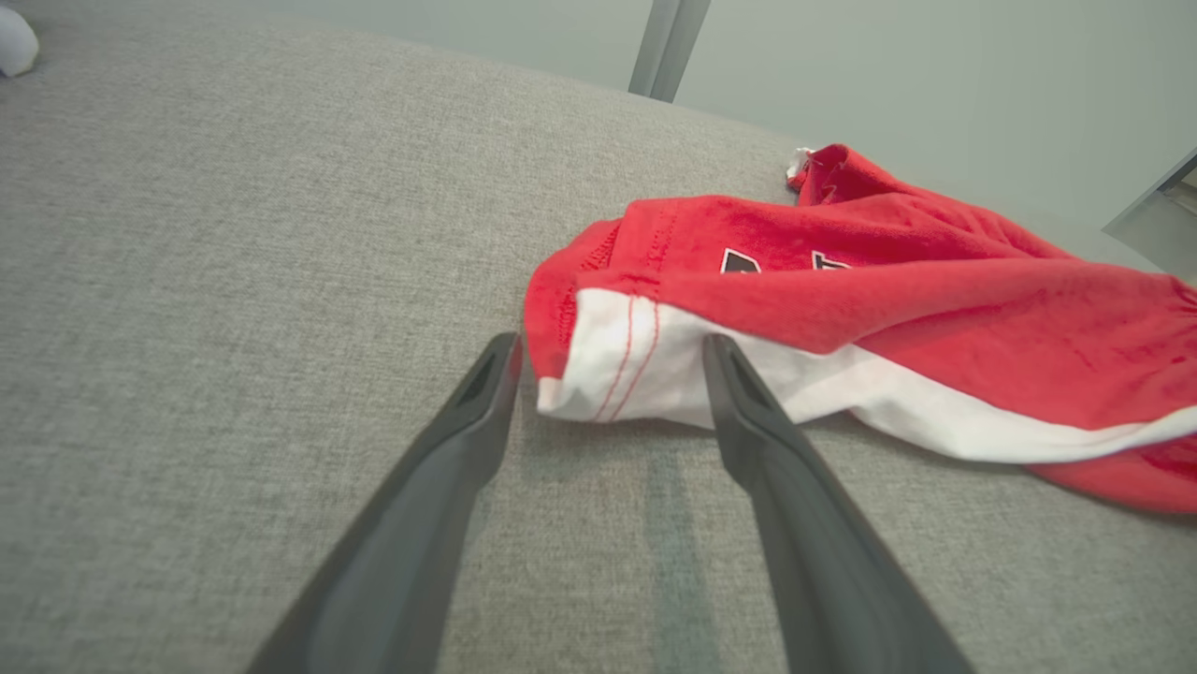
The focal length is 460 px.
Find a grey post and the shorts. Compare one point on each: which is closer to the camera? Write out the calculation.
Grey post: pixel (666, 47), depth ≈ 57.9 cm
Shorts: pixel (936, 290), depth ≈ 14.2 cm
Comparison: 14.2 < 57.9
Closer to the camera: shorts
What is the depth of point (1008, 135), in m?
0.707
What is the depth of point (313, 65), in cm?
21.2
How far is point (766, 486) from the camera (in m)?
0.075
